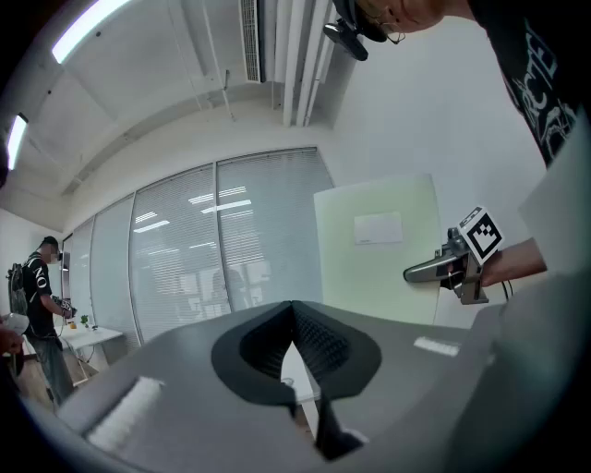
Is the camera more than 9.8 ft away from the point at column 265, row 120?
No.
Where along the depth axis is the point at column 295, row 195, counting from the camera? Use feet. Round it.
It's 4 ft away.
From the camera's point of view, is the point at column 254, row 243 or the point at column 244, row 121 farther away?
My answer is the point at column 244, row 121.
At what distance from the camera does the point at column 343, row 181 appear? Use feet. Round it.
About 4 ft.
In this picture, how far from the camera is the point at column 230, row 187? Use feet. Round it.
Depth: 4 ft.
